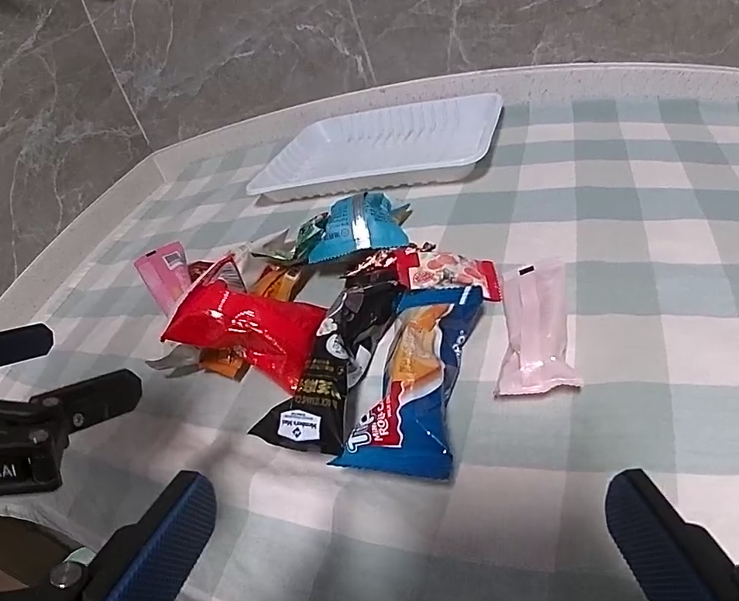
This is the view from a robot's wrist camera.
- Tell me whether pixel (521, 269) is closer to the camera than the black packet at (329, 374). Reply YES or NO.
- NO
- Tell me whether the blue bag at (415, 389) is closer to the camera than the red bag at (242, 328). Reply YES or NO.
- YES
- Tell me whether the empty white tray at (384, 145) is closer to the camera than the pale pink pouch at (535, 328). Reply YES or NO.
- NO
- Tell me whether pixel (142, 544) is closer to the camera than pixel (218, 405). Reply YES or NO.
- YES
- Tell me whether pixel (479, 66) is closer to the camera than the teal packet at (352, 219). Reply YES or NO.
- NO
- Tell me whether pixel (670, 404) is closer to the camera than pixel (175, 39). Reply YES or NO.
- YES
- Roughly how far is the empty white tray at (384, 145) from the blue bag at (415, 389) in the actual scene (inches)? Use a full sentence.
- Taking depth into account, the empty white tray at (384, 145) and the blue bag at (415, 389) are 16.3 inches apart.
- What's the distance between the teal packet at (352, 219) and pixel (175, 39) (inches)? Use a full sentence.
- The real-world distance between the teal packet at (352, 219) and pixel (175, 39) is approximately 21.6 inches.
